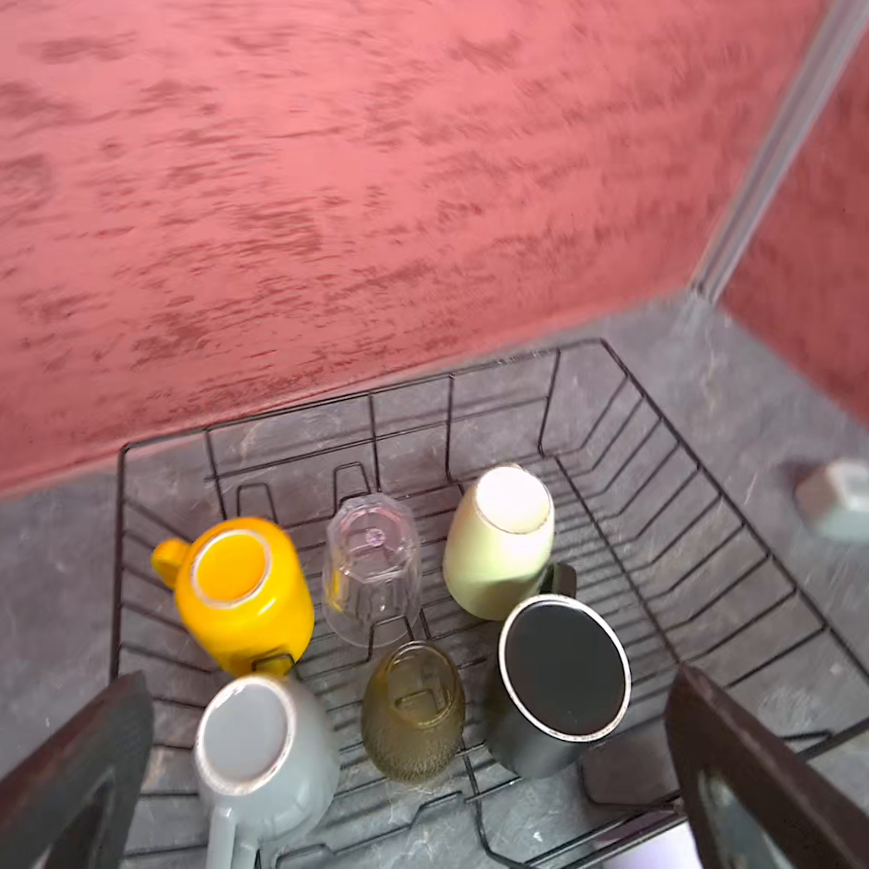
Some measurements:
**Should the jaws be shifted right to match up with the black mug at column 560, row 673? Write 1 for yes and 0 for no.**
1

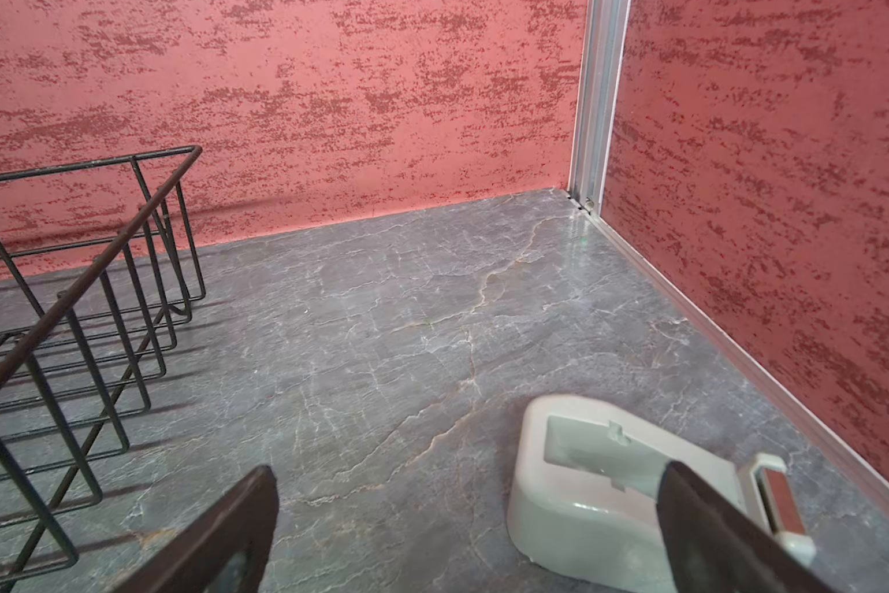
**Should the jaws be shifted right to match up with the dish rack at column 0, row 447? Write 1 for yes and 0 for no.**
0

